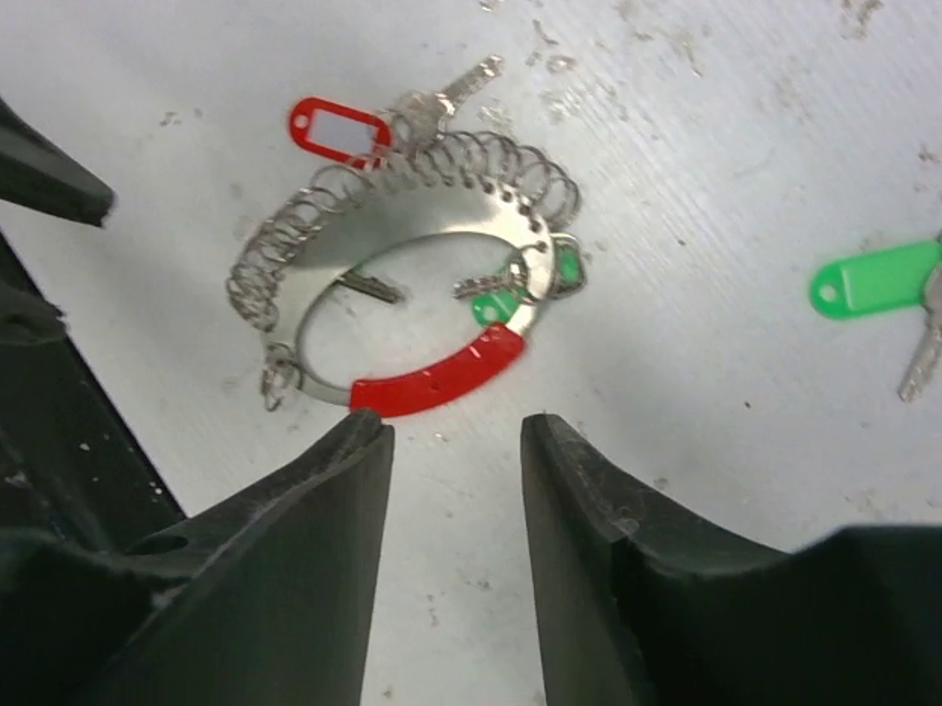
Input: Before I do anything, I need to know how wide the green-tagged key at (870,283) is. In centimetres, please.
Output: 2.1 cm
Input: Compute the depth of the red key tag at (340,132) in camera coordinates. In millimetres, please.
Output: 280 mm
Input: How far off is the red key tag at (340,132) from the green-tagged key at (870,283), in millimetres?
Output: 216 mm
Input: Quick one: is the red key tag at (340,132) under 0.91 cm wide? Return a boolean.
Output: false
